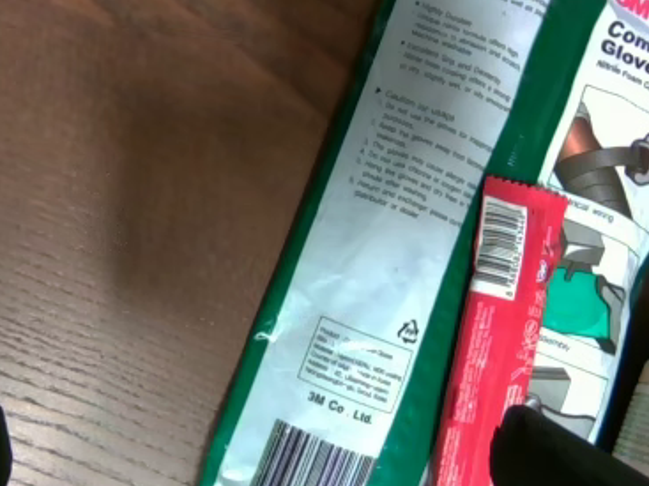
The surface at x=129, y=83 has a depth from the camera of 18.6 cm.
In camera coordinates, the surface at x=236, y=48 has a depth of 19.6 cm.
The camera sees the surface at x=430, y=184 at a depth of 20.0 cm.
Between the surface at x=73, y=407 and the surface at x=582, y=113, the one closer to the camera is the surface at x=73, y=407.
